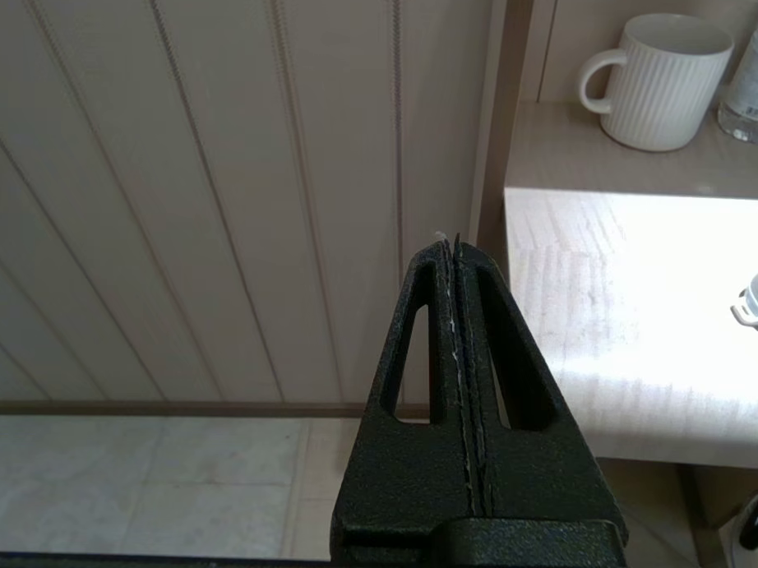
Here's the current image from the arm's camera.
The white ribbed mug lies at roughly 43.5 cm from the camera.
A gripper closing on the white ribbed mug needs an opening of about 10.4 cm.
